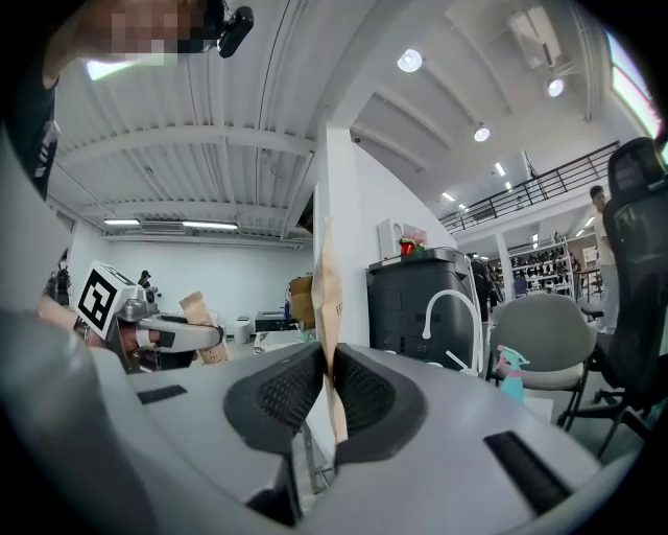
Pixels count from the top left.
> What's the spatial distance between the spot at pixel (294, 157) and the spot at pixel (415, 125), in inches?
Looks like 192.6 in.
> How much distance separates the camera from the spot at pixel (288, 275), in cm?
Somewhere near 457.2 cm.
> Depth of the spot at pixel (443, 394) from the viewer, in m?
Its depth is about 0.042 m.
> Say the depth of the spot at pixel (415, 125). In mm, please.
The depth is 3853 mm.
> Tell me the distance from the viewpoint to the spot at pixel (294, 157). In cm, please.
About 193.6 cm from the camera.
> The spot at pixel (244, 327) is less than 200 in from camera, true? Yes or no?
yes
